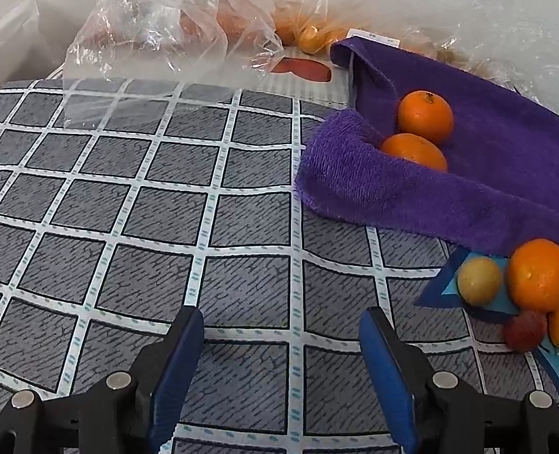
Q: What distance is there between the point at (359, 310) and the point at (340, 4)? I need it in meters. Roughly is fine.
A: 0.34
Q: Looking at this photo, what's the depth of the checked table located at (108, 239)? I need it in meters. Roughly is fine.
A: 0.15
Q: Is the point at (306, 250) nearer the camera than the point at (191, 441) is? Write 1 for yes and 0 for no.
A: 0
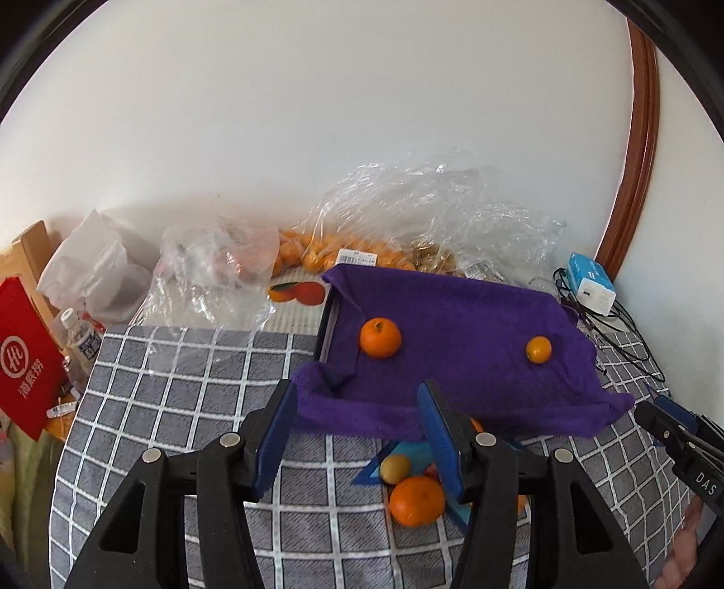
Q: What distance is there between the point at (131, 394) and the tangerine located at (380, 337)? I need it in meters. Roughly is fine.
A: 0.27
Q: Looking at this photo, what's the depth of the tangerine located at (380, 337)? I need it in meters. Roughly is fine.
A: 0.27
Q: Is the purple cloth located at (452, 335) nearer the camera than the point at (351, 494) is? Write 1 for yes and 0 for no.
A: 0
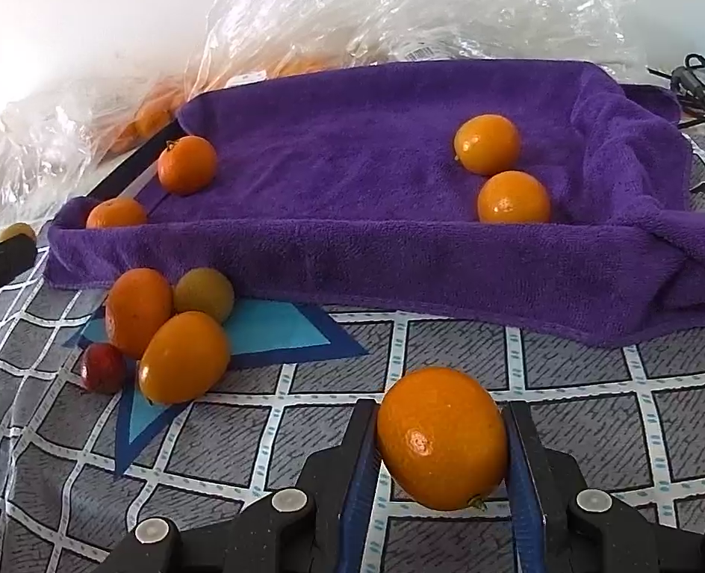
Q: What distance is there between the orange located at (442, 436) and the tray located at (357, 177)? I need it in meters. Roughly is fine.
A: 0.19
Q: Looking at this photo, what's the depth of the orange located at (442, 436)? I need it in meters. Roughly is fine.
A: 0.09
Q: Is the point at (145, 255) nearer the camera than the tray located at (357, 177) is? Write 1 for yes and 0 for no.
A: 1
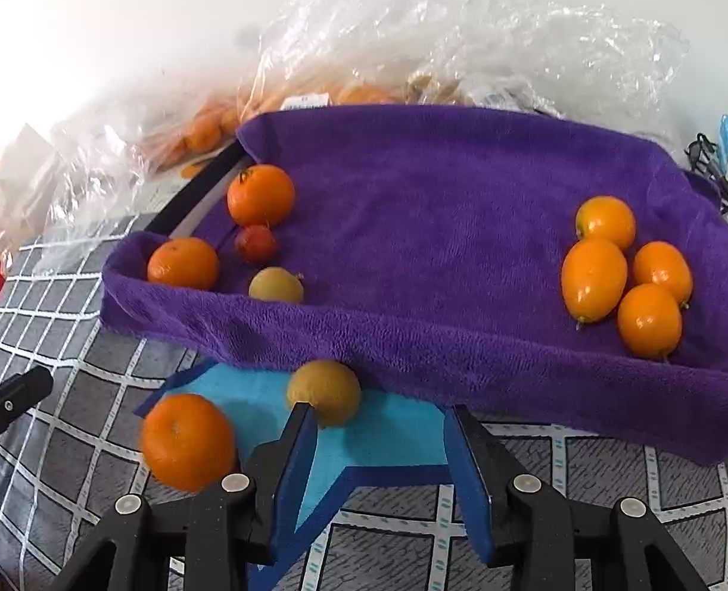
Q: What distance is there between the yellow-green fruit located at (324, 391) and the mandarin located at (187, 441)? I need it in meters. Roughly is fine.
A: 0.06
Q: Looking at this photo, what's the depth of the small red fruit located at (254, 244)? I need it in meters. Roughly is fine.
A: 0.19
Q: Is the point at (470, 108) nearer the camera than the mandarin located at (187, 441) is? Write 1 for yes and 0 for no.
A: 0
